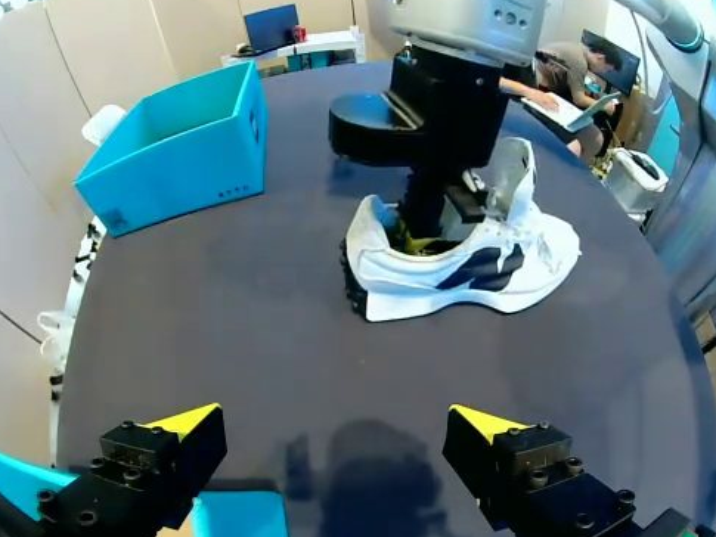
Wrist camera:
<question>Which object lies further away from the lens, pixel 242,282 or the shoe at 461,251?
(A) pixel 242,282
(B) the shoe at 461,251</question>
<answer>A</answer>
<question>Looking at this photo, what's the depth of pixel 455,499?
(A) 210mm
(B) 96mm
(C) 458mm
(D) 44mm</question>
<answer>A</answer>
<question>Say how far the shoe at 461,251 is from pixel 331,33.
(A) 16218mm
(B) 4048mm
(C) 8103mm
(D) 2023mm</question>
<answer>D</answer>
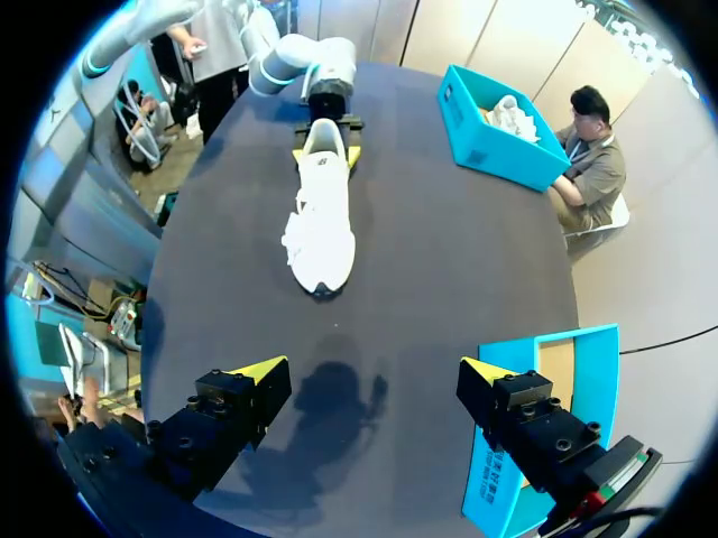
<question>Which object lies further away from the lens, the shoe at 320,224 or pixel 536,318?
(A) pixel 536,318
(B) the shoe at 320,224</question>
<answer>A</answer>
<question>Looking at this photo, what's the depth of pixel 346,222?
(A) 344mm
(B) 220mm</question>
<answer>A</answer>
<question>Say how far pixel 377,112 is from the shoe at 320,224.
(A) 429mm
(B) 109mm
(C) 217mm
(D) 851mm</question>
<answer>A</answer>
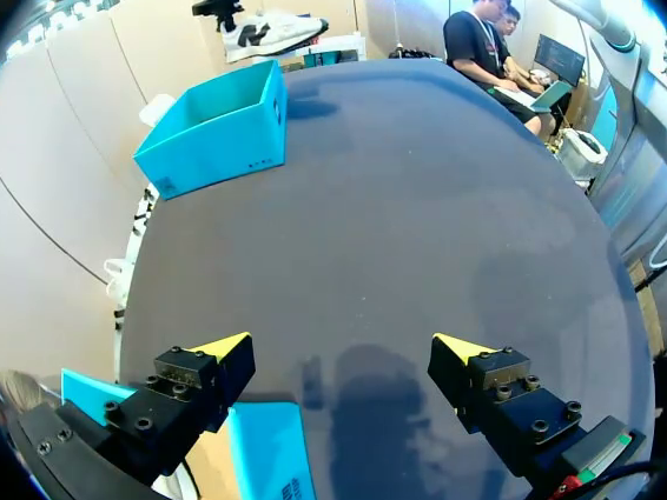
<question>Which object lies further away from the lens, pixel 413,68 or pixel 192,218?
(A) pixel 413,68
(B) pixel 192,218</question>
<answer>A</answer>
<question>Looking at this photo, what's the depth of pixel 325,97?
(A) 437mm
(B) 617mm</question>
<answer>B</answer>
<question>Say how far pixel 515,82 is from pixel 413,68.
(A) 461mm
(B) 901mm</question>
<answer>B</answer>
